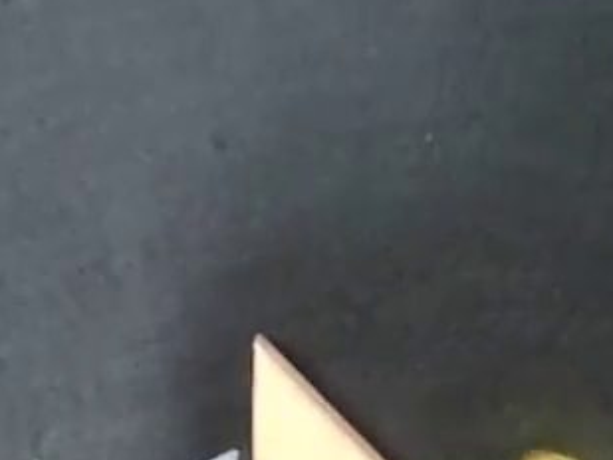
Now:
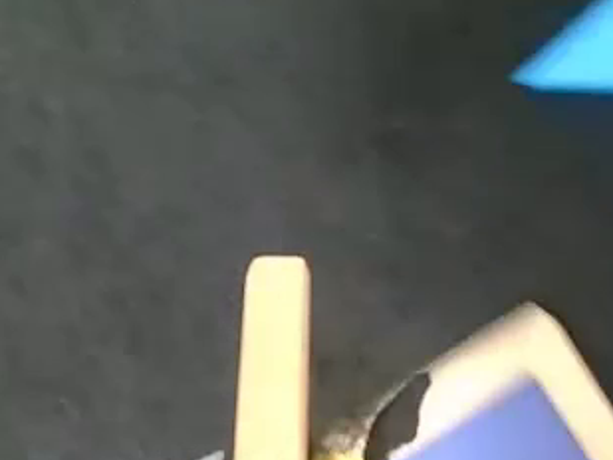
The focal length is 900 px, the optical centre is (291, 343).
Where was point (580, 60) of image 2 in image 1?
out of view
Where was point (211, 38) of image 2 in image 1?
out of view
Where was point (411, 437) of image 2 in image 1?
out of view
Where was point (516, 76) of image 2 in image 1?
out of view
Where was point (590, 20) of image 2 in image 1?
out of view
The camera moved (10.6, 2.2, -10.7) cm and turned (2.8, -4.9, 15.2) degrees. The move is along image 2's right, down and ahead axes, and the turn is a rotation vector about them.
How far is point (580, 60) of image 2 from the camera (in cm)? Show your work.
Match in image 1: out of view, so can't triangulate
Estimated depth: about 18.1 cm
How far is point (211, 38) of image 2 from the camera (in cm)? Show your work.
Match in image 1: out of view, so can't triangulate
Estimated depth: about 18.4 cm
